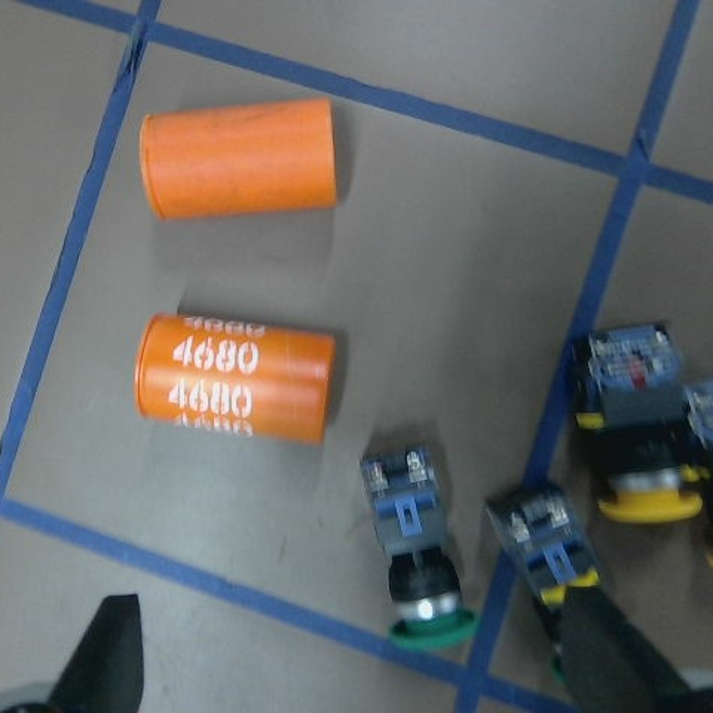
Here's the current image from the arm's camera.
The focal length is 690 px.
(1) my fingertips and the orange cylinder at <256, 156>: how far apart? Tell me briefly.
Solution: Close to 19.2 centimetres.
